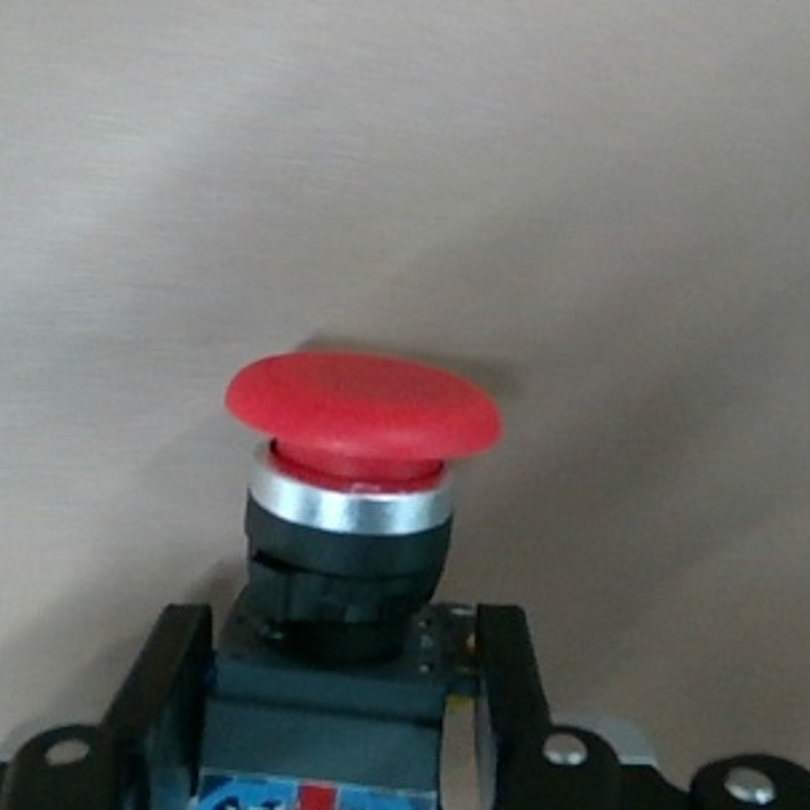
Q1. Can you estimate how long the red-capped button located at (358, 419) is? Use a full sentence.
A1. The longest measurement of the red-capped button located at (358, 419) is around 3.8 cm.

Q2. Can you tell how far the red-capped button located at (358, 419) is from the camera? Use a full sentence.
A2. The camera sees the red-capped button located at (358, 419) at a depth of 13.4 cm.

